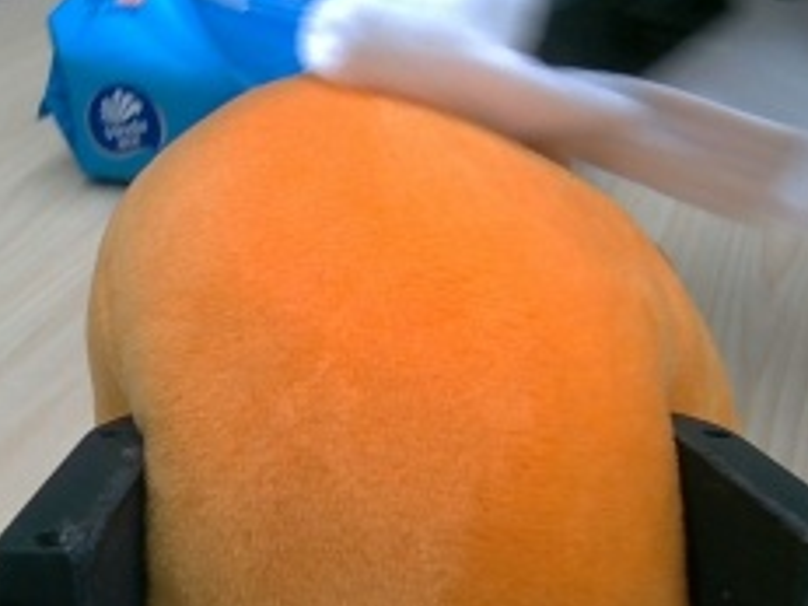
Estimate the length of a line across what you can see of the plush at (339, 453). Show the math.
Real size ≈ 6.0 cm
Opposite edges: (145, 453), (673, 453)
Apparent size = 673 - 145 = 528 px
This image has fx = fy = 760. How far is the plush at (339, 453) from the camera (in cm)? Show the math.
Depth = focal length · real size / apparent size = 760 · 6.0 / 528 = 8.6 cm
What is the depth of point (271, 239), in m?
0.09
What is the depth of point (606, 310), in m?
0.09
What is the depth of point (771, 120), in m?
0.12
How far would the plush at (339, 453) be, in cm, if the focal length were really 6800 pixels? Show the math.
Depth = focal length · real size / apparent size = 6800 · 6.0 / 528 = 77.3 cm
